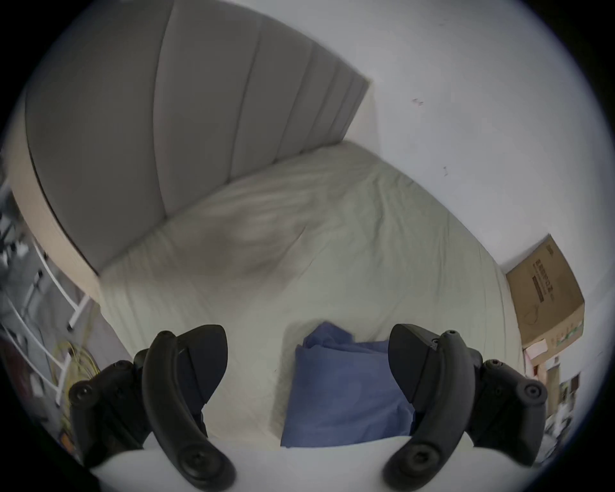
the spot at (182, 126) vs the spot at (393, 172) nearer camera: the spot at (182, 126)
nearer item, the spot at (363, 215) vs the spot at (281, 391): the spot at (281, 391)
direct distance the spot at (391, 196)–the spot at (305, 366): 60.2 cm
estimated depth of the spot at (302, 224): 35.6 cm
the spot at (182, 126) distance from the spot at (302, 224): 27.2 cm
